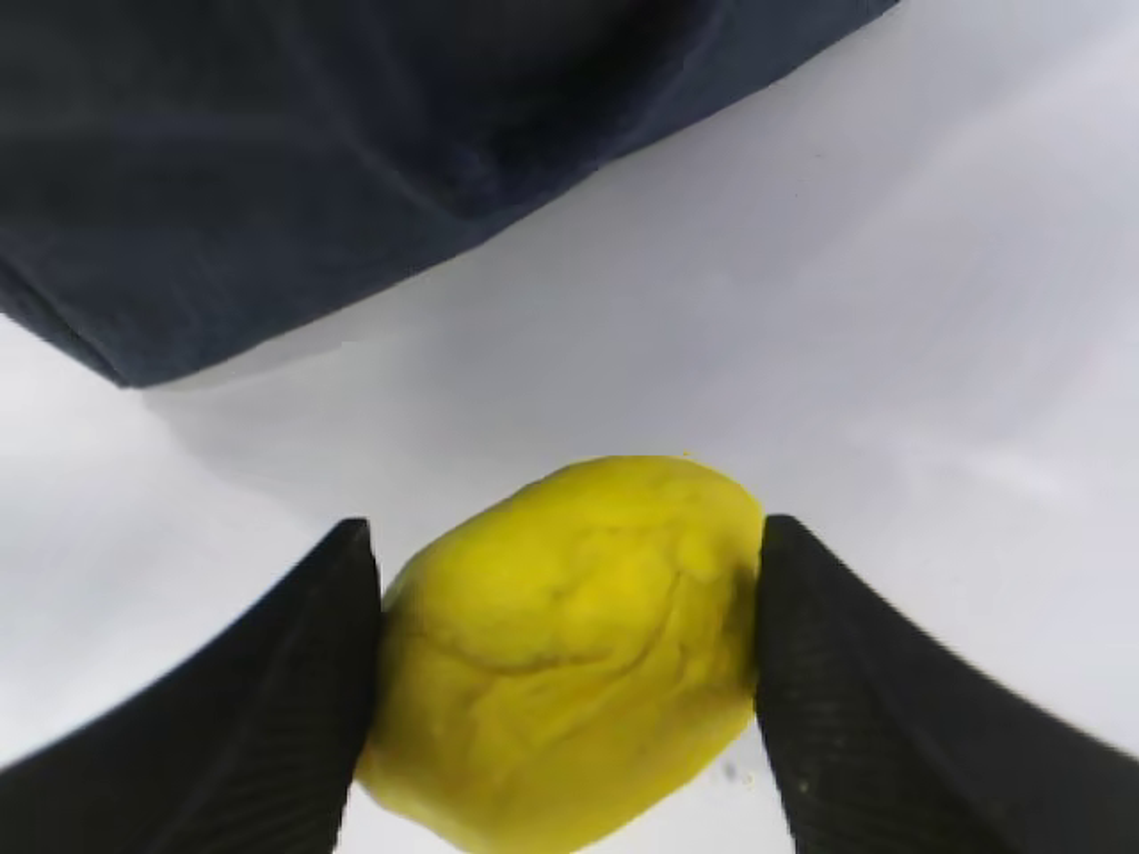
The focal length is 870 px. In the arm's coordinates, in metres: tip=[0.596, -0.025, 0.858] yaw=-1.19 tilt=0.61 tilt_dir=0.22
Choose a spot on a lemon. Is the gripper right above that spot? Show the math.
Lemon: pixel (570, 660)
Where the gripper would land: (565, 577)
Gap right in the picture ≈ -0.001 m
Gap up in the picture ≈ -0.009 m
Picture right, in the arm's axes = (cos(yaw), sin(yaw)) = (cos(-1.19), sin(-1.19)) = (0.372, -0.928)
Picture up, in the arm's axes = (-sin(yaw), cos(yaw)) = (0.928, 0.372)
Move = gap right · picture right + gap up · picture up = -0.001 · (0.372, -0.928) + (-0.009) · (0.928, 0.372) = (-0.009, -0.002) m
New position = tip + move = (0.596, -0.025) + (-0.009, -0.002) = (0.587, -0.027) m
Length of the move = √((-0.009)² + (-0.002)²) = 0.009 m
Lined up (within 0.02 m)? 0.009 < 0.02, so yes
